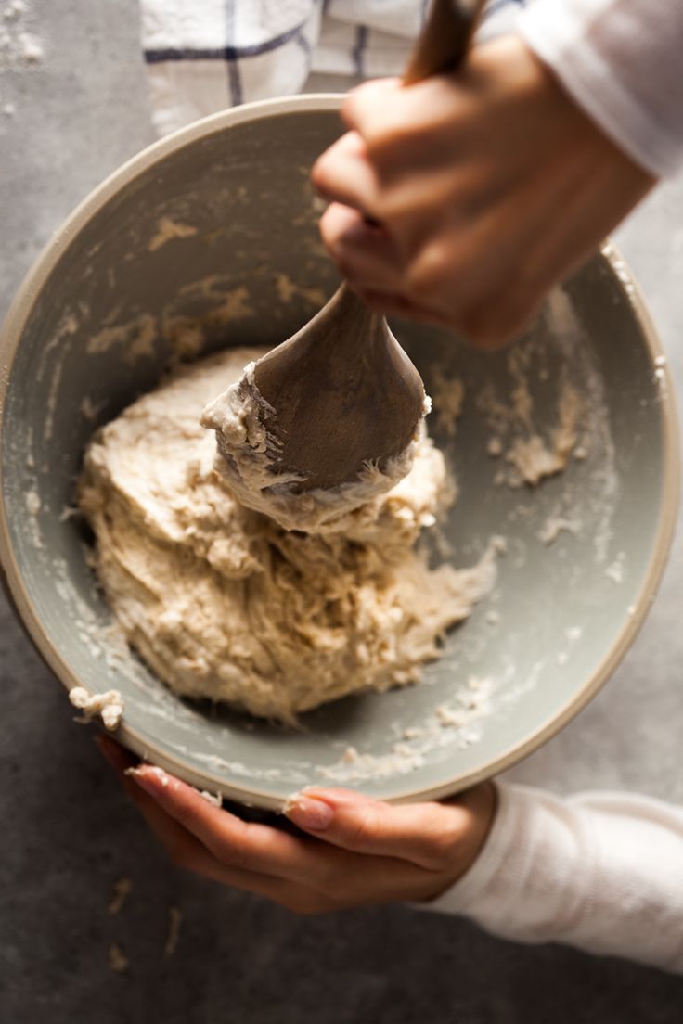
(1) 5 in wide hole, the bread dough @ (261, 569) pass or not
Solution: No.
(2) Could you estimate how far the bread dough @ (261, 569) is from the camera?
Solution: 23.7 in.
